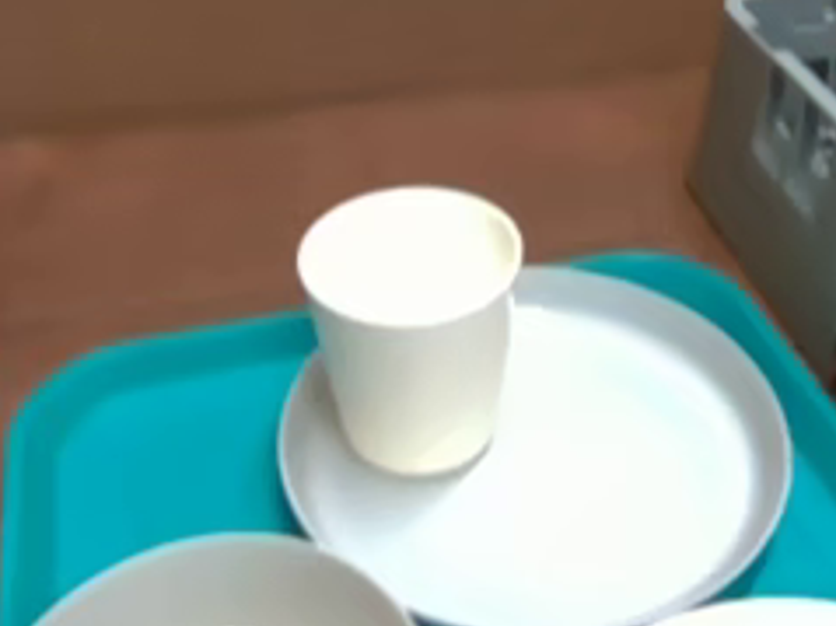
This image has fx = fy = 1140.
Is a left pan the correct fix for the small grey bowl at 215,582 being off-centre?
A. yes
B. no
A
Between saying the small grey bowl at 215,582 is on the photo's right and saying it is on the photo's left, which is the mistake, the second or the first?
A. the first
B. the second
A
